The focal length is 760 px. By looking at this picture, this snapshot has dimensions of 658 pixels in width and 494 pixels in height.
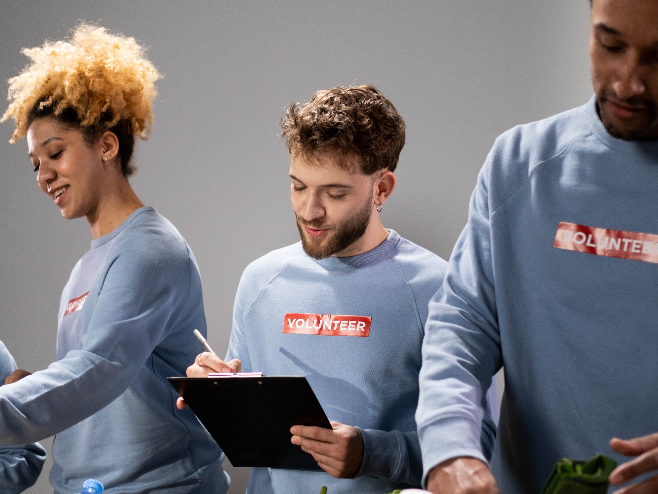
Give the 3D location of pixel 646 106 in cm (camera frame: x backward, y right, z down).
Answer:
(-110, 45, -20)

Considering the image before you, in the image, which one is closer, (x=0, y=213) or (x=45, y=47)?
(x=45, y=47)

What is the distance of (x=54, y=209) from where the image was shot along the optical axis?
104 inches

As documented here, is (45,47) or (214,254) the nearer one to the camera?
(45,47)

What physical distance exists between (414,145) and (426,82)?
181 mm

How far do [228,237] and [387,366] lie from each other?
1.01m

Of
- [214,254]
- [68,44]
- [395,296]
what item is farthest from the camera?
[214,254]

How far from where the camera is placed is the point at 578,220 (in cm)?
119

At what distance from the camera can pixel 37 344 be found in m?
2.64

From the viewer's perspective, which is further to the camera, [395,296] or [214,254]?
[214,254]

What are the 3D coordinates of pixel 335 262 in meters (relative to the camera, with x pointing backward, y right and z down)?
(-1.70, 0.01, 0.03)

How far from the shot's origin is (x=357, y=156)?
168 cm

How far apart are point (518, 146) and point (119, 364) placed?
2.92 ft

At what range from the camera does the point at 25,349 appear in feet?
8.69

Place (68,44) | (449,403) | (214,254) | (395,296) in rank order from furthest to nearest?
(214,254) > (68,44) > (395,296) > (449,403)

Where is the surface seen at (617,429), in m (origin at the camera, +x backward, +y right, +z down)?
(-1.14, 0.43, 0.27)

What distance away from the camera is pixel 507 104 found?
2.09 meters

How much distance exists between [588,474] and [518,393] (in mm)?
357

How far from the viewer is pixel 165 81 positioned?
8.27ft

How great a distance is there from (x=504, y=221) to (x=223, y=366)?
0.65 meters

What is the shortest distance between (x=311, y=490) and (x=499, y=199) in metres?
0.72

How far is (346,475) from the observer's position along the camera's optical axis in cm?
140

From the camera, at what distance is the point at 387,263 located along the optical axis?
5.51 feet
